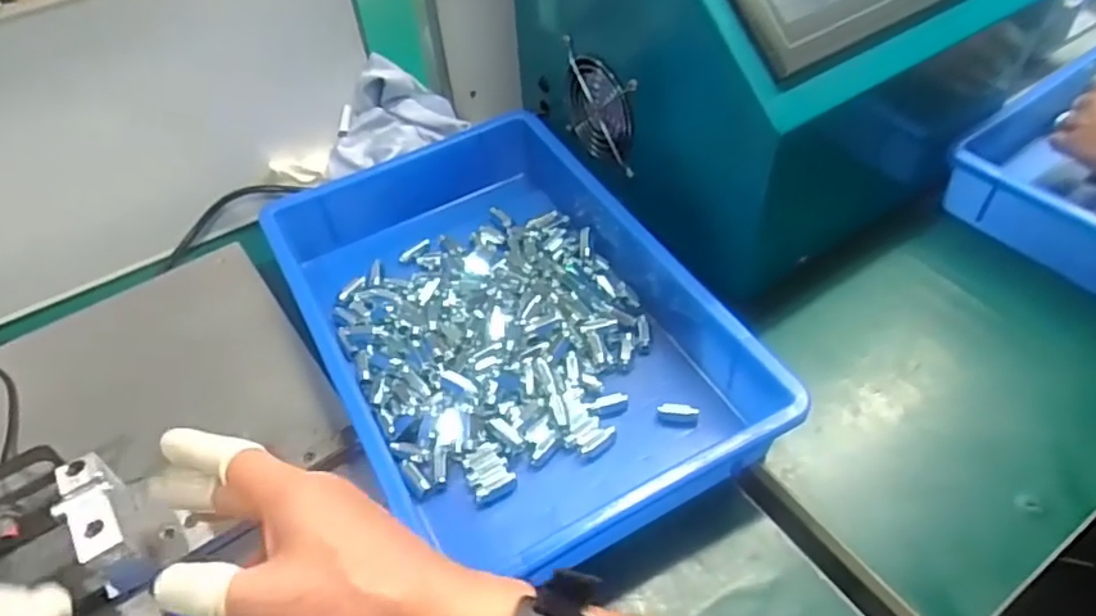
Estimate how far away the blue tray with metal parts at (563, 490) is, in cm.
52.9
